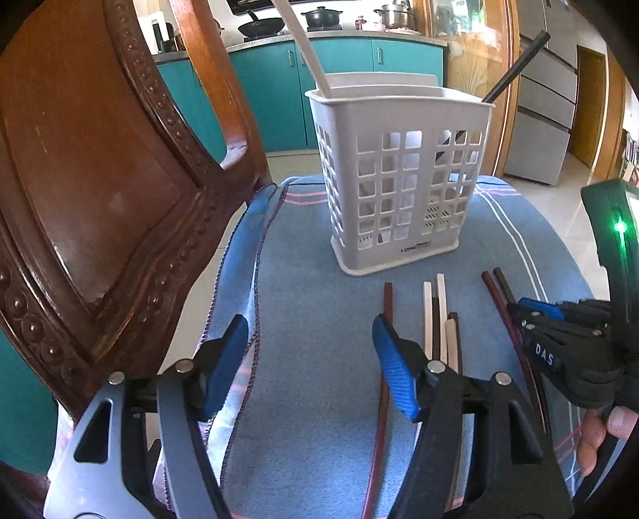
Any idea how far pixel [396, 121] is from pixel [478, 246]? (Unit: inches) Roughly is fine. Around 7in
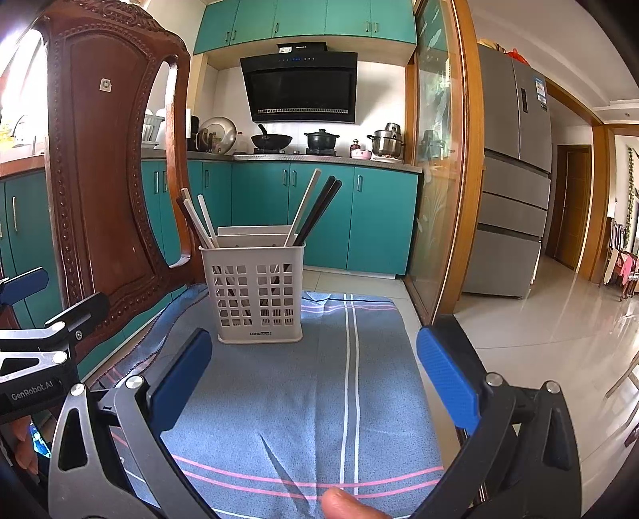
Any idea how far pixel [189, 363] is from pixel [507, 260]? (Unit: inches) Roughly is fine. Around 74in
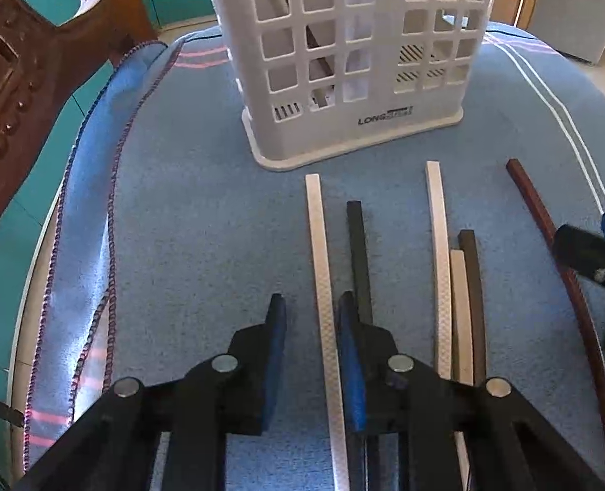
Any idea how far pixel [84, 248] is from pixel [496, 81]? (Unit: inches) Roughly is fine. Around 12in
